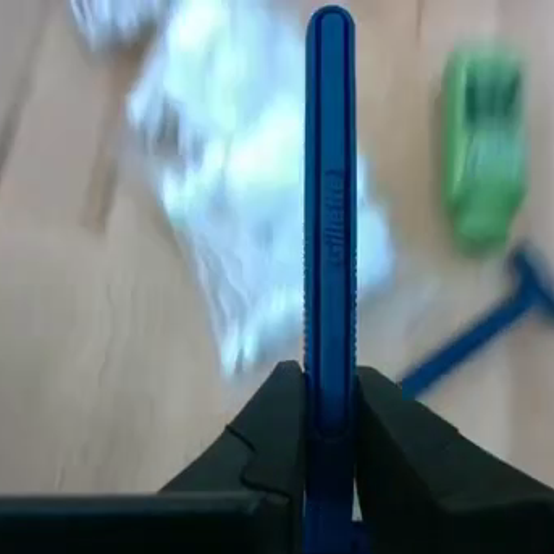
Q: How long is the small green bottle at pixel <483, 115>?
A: 101 mm.
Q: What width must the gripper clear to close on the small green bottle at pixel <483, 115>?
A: 34 mm.
